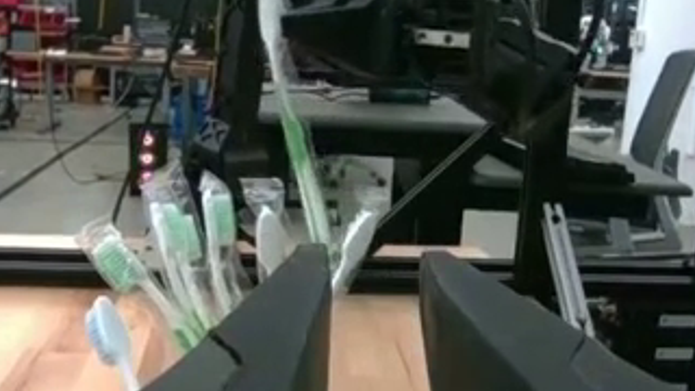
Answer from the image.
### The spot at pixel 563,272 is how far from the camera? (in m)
That's 0.611 m.

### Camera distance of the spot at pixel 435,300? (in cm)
9.7 cm or so.

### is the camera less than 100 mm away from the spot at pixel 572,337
yes

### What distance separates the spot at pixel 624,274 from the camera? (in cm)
67.9 cm, roughly.

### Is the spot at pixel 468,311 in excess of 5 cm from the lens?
yes

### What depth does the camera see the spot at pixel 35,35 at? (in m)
Depth: 4.290 m.

